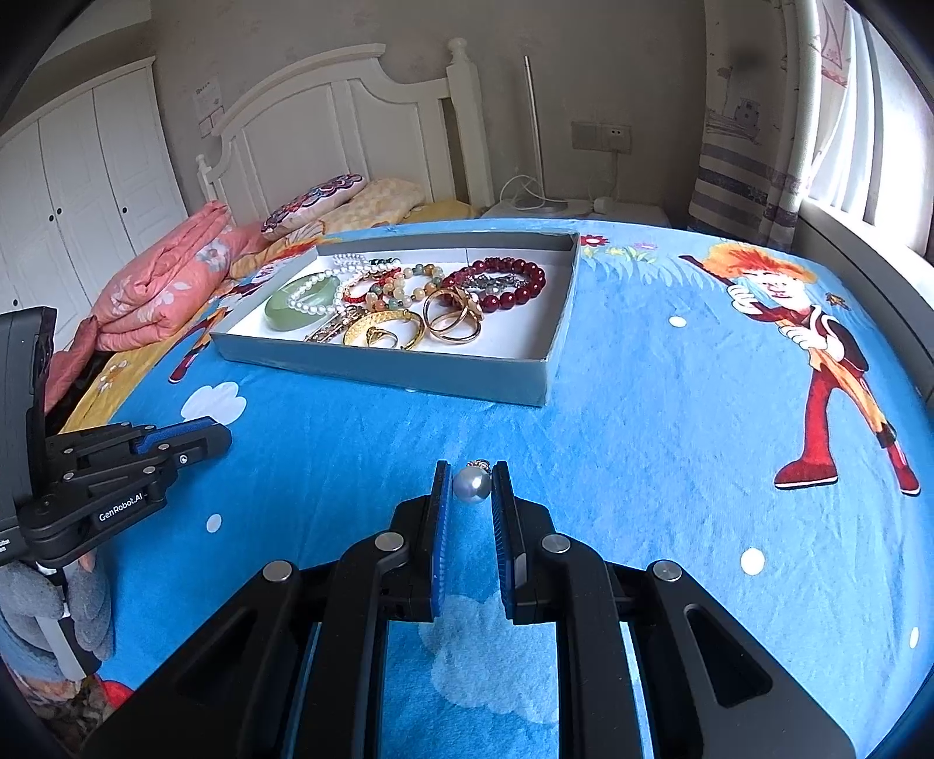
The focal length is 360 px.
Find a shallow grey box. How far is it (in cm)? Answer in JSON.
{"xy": [507, 380], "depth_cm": 17.7}
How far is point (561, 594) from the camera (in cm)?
6.5
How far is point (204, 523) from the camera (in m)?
0.16
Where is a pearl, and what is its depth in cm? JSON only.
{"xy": [471, 483], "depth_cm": 12.1}
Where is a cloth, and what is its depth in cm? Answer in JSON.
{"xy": [663, 436], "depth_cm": 16.0}
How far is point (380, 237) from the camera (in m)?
0.34
